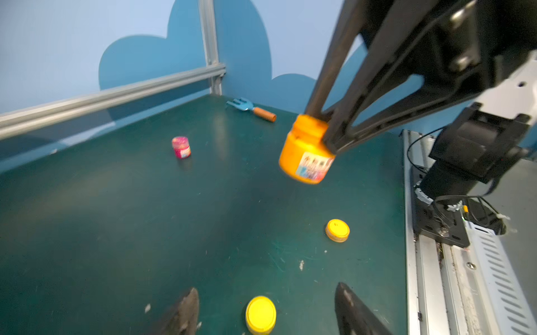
Which one, the orange-yellow plastic paint jar at (306, 158) or the small magenta paint jar at (179, 142), is not the rightmost of the two?
a. the small magenta paint jar b. the orange-yellow plastic paint jar
a
A laser rangefinder at the camera fires one pulse that strikes both the small magenta paint jar at (179, 142) and the orange-yellow plastic paint jar at (306, 158). Does the reflection off the small magenta paint jar at (179, 142) come back later?
a. yes b. no
a
If we want the orange-yellow plastic paint jar at (306, 158) and the small magenta paint jar at (179, 142) less likely to touch, which way should the orange-yellow plastic paint jar at (306, 158) be nudged sideways in the picture, right or left?
a. right b. left
a
